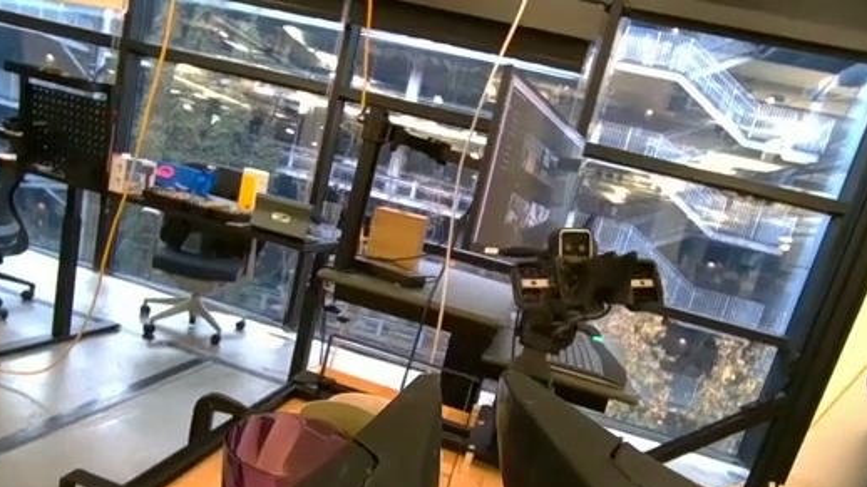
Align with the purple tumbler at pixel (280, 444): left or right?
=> Confirmed: left.
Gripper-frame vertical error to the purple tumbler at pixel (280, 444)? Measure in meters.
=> Move the gripper 0.175m down.
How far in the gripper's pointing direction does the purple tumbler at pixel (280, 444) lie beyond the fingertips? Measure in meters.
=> About 0.243m.
